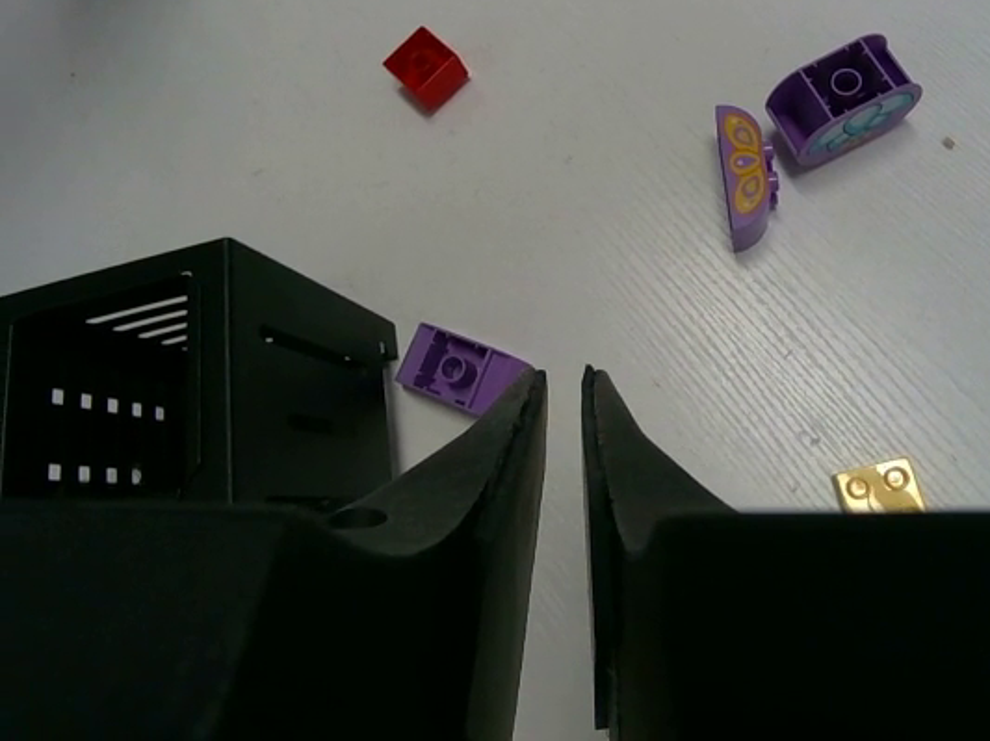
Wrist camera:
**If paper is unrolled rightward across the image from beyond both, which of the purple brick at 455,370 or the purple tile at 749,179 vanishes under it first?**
the purple brick

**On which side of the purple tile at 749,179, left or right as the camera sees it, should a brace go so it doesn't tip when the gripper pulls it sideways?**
left

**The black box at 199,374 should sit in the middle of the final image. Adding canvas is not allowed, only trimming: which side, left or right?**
right

